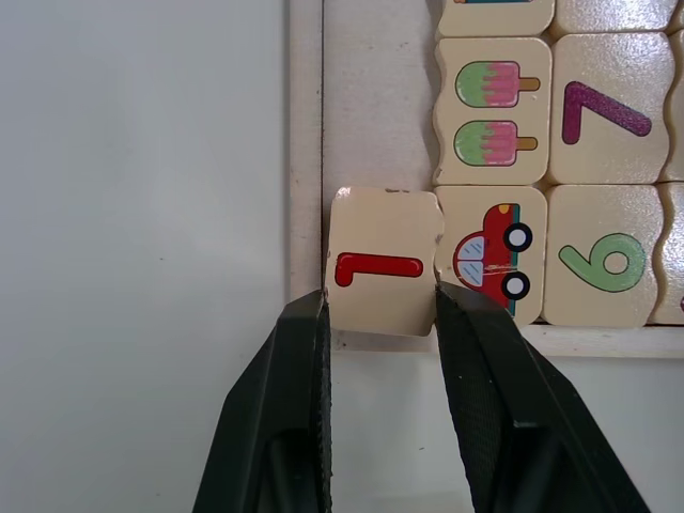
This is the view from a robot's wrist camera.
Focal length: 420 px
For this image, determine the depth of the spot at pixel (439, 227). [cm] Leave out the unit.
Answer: 10.4
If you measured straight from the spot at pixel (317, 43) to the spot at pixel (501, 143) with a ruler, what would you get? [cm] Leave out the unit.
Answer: 5.5
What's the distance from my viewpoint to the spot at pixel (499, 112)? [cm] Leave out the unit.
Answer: 10.8
